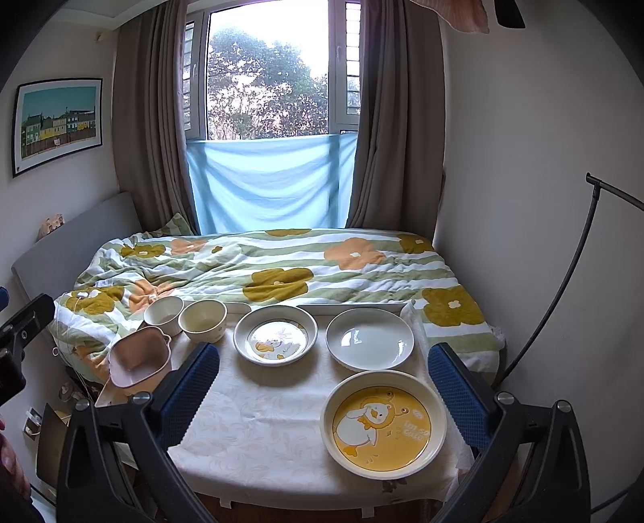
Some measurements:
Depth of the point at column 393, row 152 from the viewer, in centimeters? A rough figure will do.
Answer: 139
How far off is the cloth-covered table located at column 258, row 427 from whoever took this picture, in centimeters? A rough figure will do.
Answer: 33
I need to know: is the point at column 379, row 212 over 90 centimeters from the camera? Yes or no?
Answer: Yes
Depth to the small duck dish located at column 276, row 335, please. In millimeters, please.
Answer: 512
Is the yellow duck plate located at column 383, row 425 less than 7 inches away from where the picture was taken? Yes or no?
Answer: No
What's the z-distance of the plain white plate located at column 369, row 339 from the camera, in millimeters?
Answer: 504
